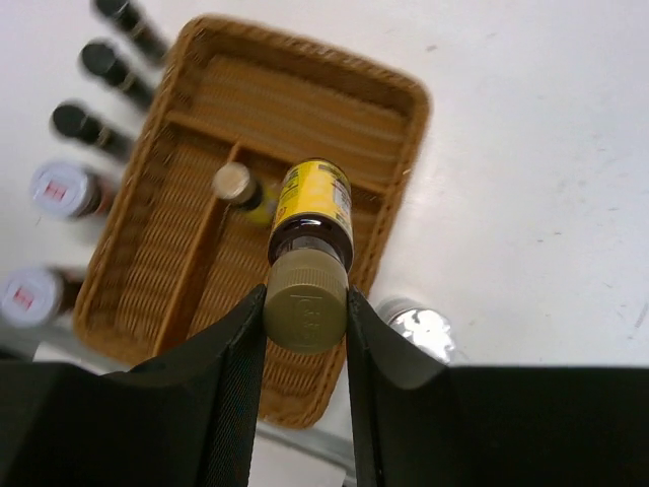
<question>Does the camera see the spot at pixel column 216, row 182 from a shorter distance than the spot at pixel column 279, row 393? Reply YES or NO.</question>
<answer>YES.</answer>
<question>Tell me which of the spot at pixel column 628, row 205 and the spot at pixel column 387, row 436 sits nearer to the lens.</question>
<answer>spot at pixel column 387, row 436</answer>
<question>The spot at pixel column 222, row 430 — depth? Give it in m.</question>
<answer>0.069</answer>
<question>How far is the spot at pixel column 466, row 342 from me, looking through this camera? Give it in m.</question>
<answer>0.462</answer>
<question>how far apart the spot at pixel column 184, row 77 and the spot at pixel column 279, row 393
Give it in m.</question>
<answer>0.380</answer>
<question>The spot at pixel column 184, row 77 — depth? Give it in m.</question>
<answer>0.453</answer>
